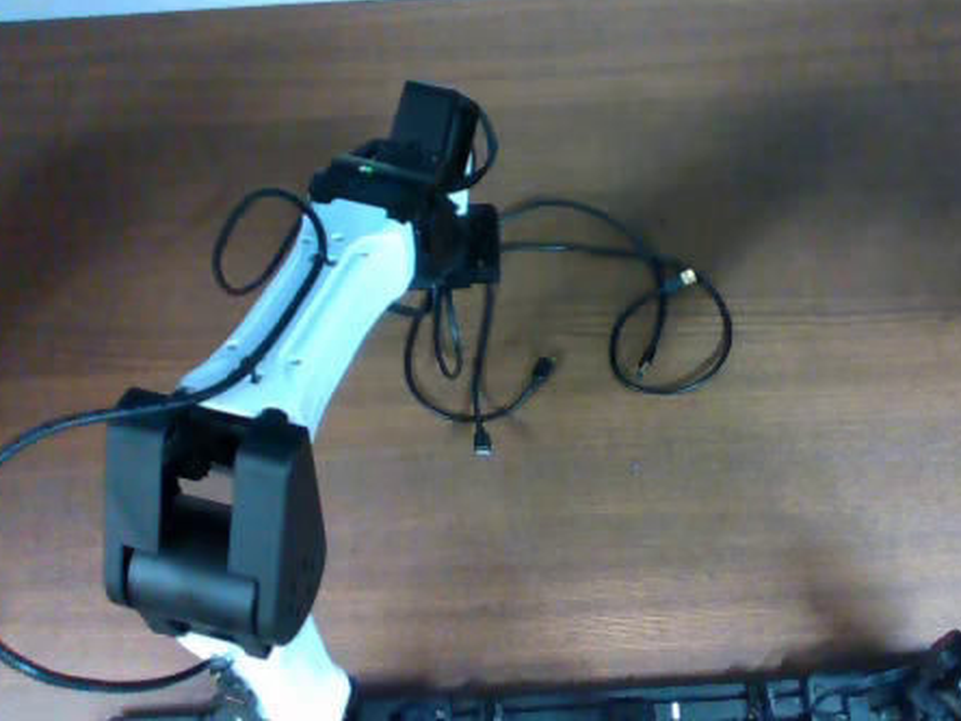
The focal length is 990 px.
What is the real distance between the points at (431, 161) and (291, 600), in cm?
31.6
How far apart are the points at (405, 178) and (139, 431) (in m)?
0.237
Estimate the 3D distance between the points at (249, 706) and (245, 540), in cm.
19.9
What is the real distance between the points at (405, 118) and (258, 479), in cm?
31.4
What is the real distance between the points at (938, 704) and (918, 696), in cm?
1.5
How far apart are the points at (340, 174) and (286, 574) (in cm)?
25.9
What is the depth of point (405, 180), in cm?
62.1
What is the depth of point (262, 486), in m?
0.456
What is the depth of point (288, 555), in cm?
47.5
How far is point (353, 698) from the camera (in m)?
0.702
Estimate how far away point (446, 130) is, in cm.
69.1
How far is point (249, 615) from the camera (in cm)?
47.8
